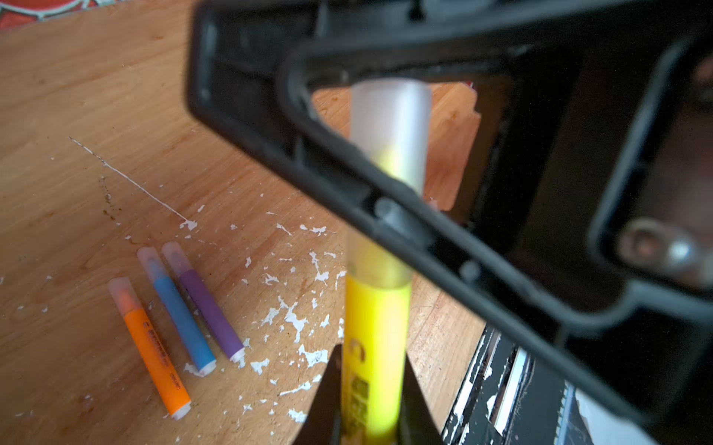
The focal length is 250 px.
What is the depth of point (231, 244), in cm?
28.6
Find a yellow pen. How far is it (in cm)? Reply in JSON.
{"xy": [384, 322], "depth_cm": 5.9}
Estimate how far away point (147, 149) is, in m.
0.308
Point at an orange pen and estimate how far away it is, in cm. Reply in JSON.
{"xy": [169, 385], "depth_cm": 21.5}
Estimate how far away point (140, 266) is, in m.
0.256
